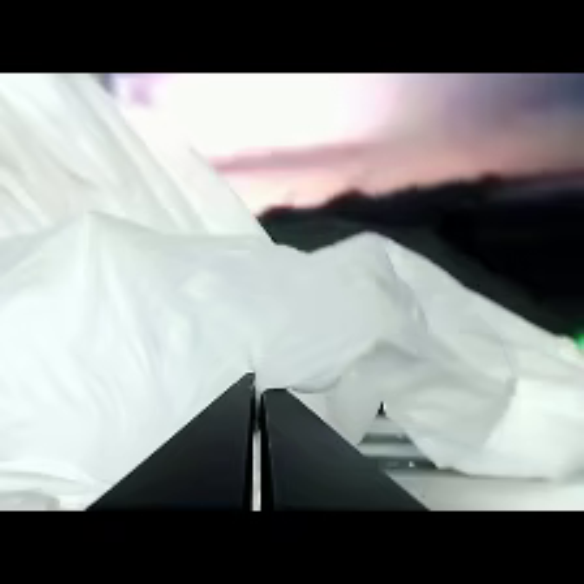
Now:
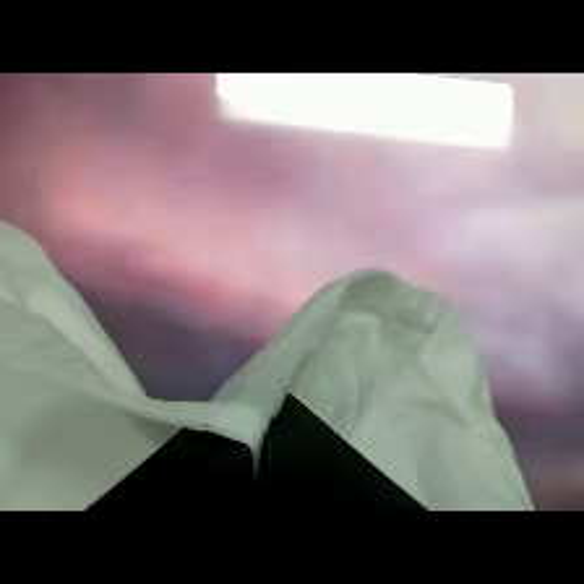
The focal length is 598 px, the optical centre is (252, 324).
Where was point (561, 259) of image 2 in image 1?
out of view
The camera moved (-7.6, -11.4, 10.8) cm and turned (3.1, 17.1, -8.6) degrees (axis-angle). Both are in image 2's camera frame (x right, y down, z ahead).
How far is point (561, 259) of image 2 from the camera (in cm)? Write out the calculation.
Match in image 1: out of view, so can't triangulate
Depth by eye: about 34.6 cm
